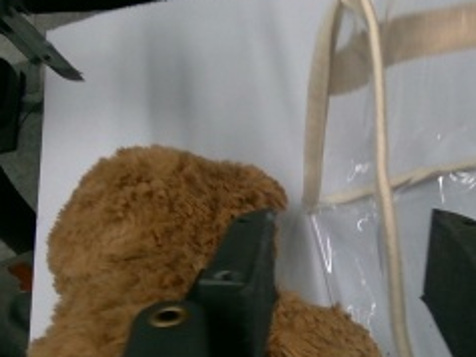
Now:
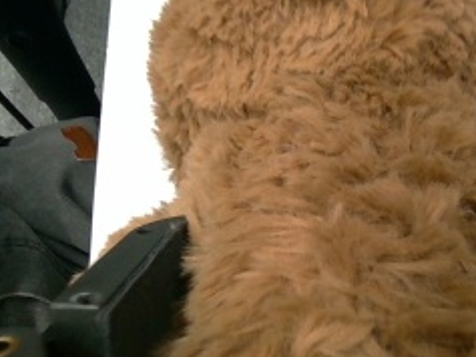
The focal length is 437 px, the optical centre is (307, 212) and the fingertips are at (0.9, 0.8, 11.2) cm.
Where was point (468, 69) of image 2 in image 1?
[196, 239]
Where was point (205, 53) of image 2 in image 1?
[70, 248]
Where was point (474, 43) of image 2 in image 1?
[201, 225]
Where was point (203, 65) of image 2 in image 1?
[69, 254]
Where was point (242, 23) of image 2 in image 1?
[84, 233]
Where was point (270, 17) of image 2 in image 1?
[95, 230]
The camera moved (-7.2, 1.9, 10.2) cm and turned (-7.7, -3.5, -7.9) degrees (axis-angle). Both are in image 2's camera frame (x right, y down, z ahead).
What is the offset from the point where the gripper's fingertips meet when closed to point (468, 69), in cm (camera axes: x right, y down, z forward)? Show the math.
Match in image 1: (196, 239)
Lens distortion: small
With the camera's turn undone = (196, 239) rotated by (7.7, 3.5, 7.9) degrees = (225, 167)
Disparity in x = 225 - 468 = -243 px
Pixels from centre = 225 - 307 = -82 px
Depth = (focal length × move right - pixels from centre × move ahead) / disparity = (437 × (-7.2) - (-82) × 10.2) / (-243) = (-3146.4 - (-836.4)) / (-243) = -2310 / (-243) = 9.5 cm
Right of the camera = (x - centre x) × depth / focal length = (468 - 307) × 9.5 / 437 = 3.5 cm
Down from the camera = (y - centre y) × depth / focal length = (69 - 212) × 9.5 / 437 = -3.1 cm
From the fingertips = (right, down, depth) - fingertips = (3.5, -3.1, 9.5) - (0.9, 0.8, 11.2) = (2.6, -3.9, -1.7) cm
If I closed now, would that point be between the fingertips? no
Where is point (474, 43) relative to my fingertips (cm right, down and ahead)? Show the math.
Match in image 1: (201, 225)
Lens distortion: small
With the camera's turn undone = (201, 225) rotated by (7.7, 3.5, 7.9) degrees = (231, 154)
Disparity in x = 231 - 474 = -243 px
Pixels from centre = 231 - 307 = -76 px
Depth = (focal length × move right - pixels from centre × move ahead) / disparity = (437 × (-7.2) - (-76) × 10.2) / (-243) = (-3146.4 - (-775.2)) / (-243) = -2371.2 / (-243) = 9.8 cm
Right of the camera = (x - centre x) × depth / focal length = (474 - 307) × 9.8 / 437 = 3.7 cm
Down from the camera = (y - centre y) × depth / focal length = (43 - 212) × 9.8 / 437 = -3.8 cm
From the fingertips = (right, down, depth) - fingertips = (3.7, -3.8, 9.8) - (0.9, 0.8, 11.2) = (2.8, -4.6, -1.4) cm
If I closed now, would that point be between the fingertips? no
